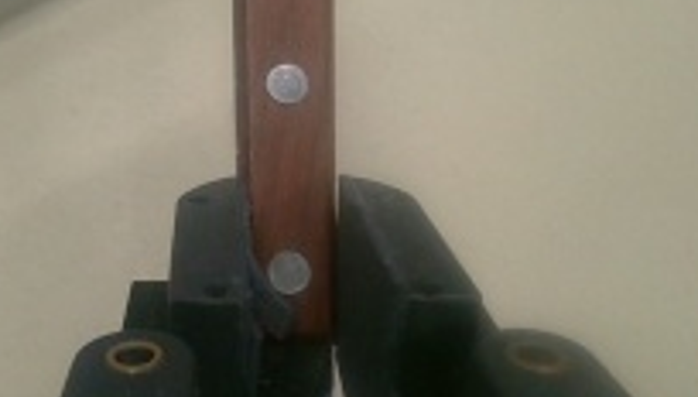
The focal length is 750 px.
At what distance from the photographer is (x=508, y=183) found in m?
0.199

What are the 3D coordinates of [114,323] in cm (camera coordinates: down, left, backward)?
(2.6, 4.9, -15.0)

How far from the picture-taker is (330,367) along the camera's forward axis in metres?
0.096

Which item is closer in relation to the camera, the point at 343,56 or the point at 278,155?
the point at 278,155

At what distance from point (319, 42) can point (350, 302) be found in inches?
1.32

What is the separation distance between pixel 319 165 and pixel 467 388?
3.4cm

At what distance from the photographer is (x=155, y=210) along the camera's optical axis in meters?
0.163

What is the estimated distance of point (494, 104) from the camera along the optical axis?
8.24 inches

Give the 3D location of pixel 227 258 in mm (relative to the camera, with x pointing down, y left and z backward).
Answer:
(7, 14, -82)

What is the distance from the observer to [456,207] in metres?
0.191

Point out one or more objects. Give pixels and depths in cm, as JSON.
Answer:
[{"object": "reddish-brown wooden handle", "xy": [282, 63], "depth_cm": 9.6}, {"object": "beige tray", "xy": [586, 80], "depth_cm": 22.4}]

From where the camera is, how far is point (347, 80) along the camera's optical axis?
0.197m

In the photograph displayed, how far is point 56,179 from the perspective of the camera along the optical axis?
6.22 inches

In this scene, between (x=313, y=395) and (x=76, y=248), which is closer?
(x=313, y=395)

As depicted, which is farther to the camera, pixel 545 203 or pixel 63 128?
pixel 545 203

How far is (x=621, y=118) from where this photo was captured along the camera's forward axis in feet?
0.726

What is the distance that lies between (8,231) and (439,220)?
0.101 m

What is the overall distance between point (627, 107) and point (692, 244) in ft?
0.136
